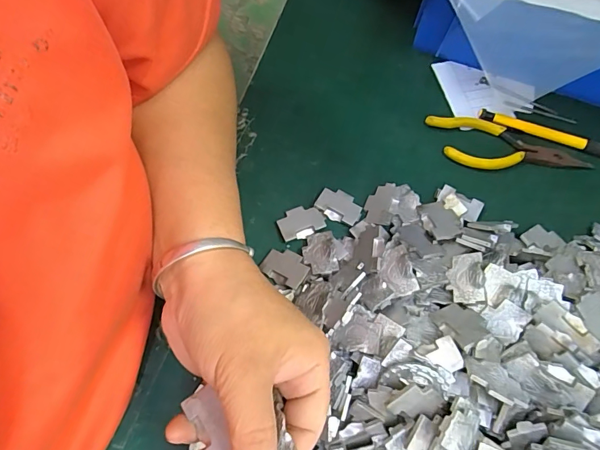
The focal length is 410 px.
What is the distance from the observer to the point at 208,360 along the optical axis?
0.587 feet

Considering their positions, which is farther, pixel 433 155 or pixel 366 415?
pixel 433 155

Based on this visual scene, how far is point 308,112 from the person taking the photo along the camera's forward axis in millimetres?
361

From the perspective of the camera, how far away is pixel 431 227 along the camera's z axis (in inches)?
12.09

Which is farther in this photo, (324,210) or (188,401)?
(324,210)

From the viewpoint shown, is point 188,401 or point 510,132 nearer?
point 188,401

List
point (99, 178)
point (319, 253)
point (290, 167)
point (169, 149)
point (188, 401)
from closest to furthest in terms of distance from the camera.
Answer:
point (99, 178) → point (188, 401) → point (169, 149) → point (319, 253) → point (290, 167)

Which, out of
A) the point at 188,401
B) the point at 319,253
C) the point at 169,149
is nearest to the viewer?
the point at 188,401

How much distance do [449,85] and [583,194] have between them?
0.148 meters

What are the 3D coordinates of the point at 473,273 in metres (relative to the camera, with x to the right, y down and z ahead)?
(0.116, 0.032, 0.273)

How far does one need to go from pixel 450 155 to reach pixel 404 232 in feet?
0.281

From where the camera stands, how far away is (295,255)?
309 millimetres

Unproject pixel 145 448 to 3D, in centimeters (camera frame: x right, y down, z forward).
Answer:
(-10.0, 14.5, 26.5)

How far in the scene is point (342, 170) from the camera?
0.339m

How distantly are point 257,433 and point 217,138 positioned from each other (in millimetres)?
162

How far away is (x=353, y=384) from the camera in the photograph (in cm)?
24.5

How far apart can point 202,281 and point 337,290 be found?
0.112m

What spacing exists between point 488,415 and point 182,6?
28.4cm

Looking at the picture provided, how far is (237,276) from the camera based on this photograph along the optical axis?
0.196 metres

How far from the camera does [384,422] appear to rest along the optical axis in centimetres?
23.2

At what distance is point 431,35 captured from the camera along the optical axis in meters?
0.358

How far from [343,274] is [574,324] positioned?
144mm

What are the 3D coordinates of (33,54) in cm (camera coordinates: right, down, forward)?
(-9.3, -5.9, 14.2)
